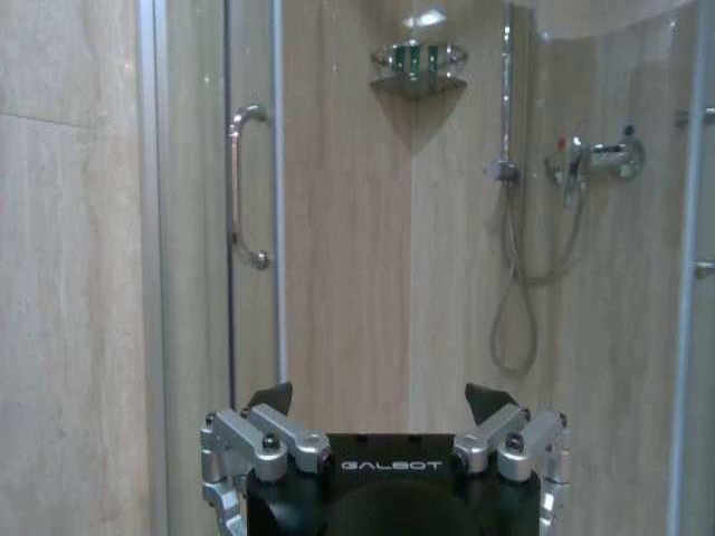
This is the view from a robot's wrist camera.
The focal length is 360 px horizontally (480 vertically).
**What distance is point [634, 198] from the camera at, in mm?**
Its depth is about 824 mm.

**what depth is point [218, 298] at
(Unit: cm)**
The depth is 86 cm.

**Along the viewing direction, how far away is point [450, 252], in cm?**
Close to 118 cm.

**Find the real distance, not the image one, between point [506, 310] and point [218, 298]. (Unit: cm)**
Best guess: 78 cm.

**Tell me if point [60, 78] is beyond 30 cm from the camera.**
Yes.

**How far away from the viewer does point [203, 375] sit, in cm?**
It's 84 cm away.

